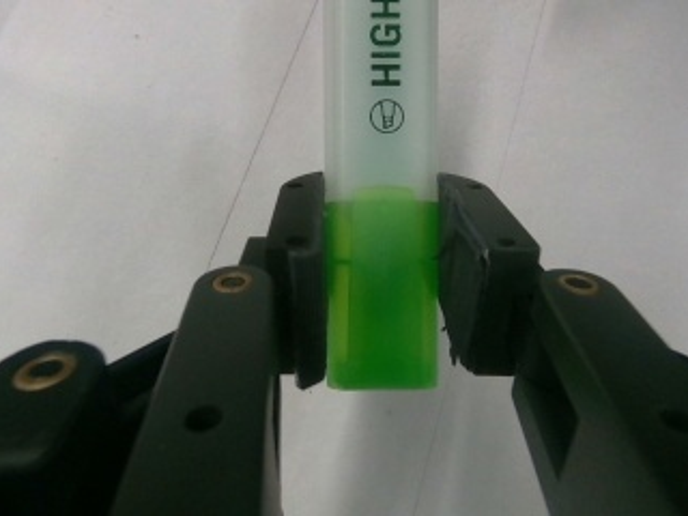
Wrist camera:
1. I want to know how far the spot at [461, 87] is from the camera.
The distance between the lens and the spot at [461, 87] is 18.4 cm.
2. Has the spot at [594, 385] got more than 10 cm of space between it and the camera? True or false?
false
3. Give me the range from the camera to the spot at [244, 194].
Measured from the camera, the spot at [244, 194] is 17.6 cm away.
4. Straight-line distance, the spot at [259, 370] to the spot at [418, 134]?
The Euclidean distance from the spot at [259, 370] to the spot at [418, 134] measures 5.4 cm.
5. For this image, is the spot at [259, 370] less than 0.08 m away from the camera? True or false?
true
